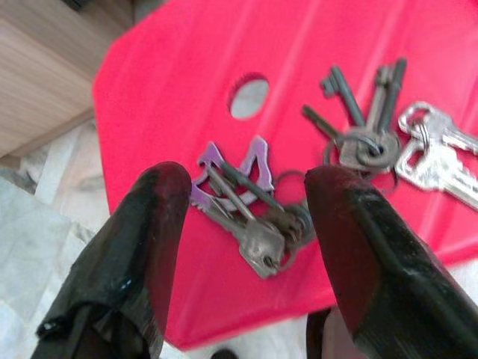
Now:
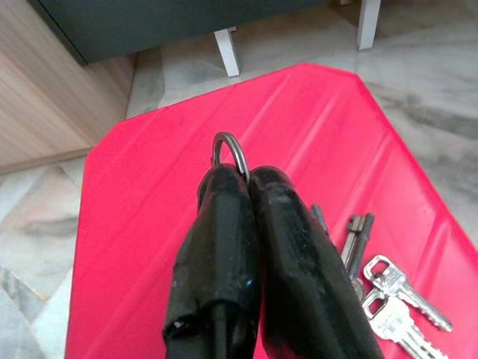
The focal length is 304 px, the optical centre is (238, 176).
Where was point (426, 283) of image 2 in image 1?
[475, 121]
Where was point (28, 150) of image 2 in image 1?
[57, 113]
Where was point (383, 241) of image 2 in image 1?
[420, 85]
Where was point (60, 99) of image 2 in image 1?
[67, 52]
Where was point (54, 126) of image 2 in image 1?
[71, 82]
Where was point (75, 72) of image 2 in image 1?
[72, 19]
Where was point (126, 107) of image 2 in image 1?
hidden
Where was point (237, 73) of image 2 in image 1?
out of view
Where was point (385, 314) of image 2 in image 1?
[426, 164]
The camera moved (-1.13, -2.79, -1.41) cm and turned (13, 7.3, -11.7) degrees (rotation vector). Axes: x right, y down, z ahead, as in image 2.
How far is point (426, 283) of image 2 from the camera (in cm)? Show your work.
Match in image 1: (475, 121)
Lens distortion: small
Without the rotation = (475, 121) rotated by (-13, -7.3, 11.7) degrees = (418, 233)
Parallax in y = 233 - 283 = -50 px
Pixels from centre = 233 - 176 = 57 px
Depth = (focal length * move down - pixels from centre * move ahead) / parallax = (304 * (-2.79) - 57 * (-1.41)) / (-50) = (-848.16 - (-80.37)) / (-50) = -767.79 / (-50) = 15.4 cm
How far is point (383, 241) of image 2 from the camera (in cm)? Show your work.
Match in image 1: (420, 85)
Lens distortion: small
Without the rotation = (420, 85) rotated by (-13, -7.3, 11.7) degrees = (373, 191)
Parallax in y = 191 - 241 = -50 px
Pixels from centre = 191 - 176 = 15 px
Depth = (focal length * move down - pixels from centre * move ahead) / parallax = (304 * (-2.79) - 15 * (-1.41)) / (-50) = (-848.16 - (-21.15)) / (-50) = -827.01 / (-50) = 16.5 cm
